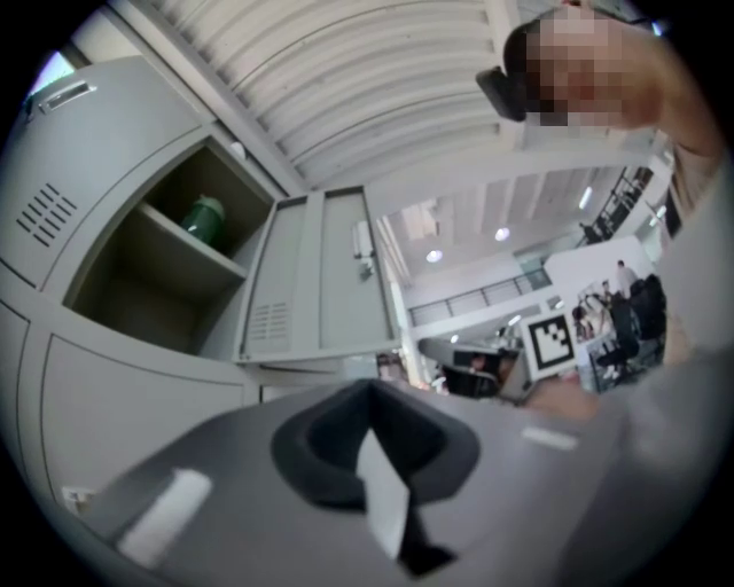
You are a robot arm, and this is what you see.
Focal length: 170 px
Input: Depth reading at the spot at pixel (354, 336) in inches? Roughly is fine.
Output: 9 inches
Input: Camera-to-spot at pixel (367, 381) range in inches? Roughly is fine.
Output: 4 inches
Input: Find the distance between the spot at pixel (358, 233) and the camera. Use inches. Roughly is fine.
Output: 13 inches
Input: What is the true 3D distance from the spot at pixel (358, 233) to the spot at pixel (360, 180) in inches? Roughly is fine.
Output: 54 inches
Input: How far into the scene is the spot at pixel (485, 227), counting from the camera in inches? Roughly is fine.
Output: 198 inches
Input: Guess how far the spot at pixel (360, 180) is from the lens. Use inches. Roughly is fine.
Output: 54 inches
